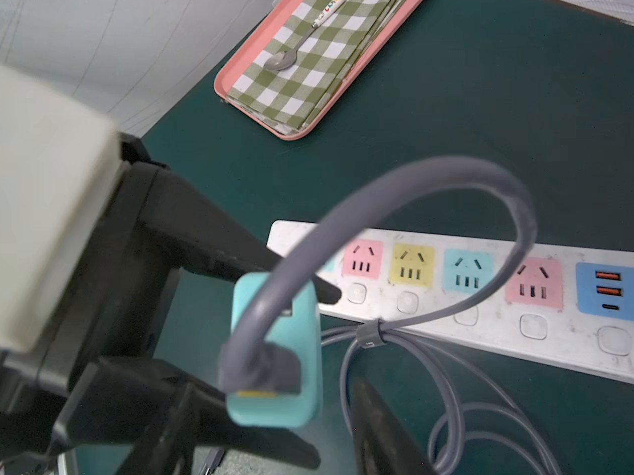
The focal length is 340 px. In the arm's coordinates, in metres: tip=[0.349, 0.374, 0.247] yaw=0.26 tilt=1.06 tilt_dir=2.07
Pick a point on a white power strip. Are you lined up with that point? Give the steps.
White power strip: pixel (583, 312)
Going straight down, the gripper lands at: (380, 424)
Gap right in the picture ≈ 0.151 m
Gap up in the picture ≈ 0.061 m
Picture right, in the arm's axes = (cos(yaw), sin(yaw)) = (cos(0.26), sin(0.26)) = (0.966, 0.257)
Picture up, in the arm's axes = (-sin(yaw), cos(yaw)) = (-0.257, 0.966)
Move = gap right × picture right + gap up × picture up = 0.151 × (0.966, 0.257) + 0.061 × (-0.257, 0.966) = (0.130, 0.098) m
Goal = tip + move = (0.349, 0.374) + (0.130, 0.098) = (0.479, 0.472) m
Length of the move = √(0.130² + 0.098²) = 0.163 m
Lined up (within 0.02 m)? 0.163 ≥ 0.02, so no
